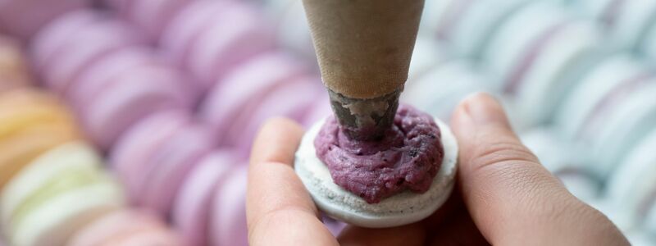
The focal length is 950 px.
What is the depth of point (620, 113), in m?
0.35
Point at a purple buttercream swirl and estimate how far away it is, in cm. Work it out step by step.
Position in the image: (383, 156)
Opposite edges: (324, 162), (444, 151)
Size in the image = sqrt((444 - 324)^2 + (162 - 151)^2) = 121 px
True size ≈ 3.4 cm
Depth = focal length * true size / size in the image = 950 * 3.4 / 121 = 26.7 cm
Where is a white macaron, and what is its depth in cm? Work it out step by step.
Position in the image: (388, 206)
Opposite edges: (306, 186), (450, 191)
Size in the image = sqrt((450 - 306)^2 + (191 - 186)^2) = 144 px
True size ≈ 4.0 cm
Depth = focal length * true size / size in the image = 950 * 4.0 / 144 = 26.4 cm
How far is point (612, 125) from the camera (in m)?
0.35
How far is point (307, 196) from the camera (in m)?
0.27
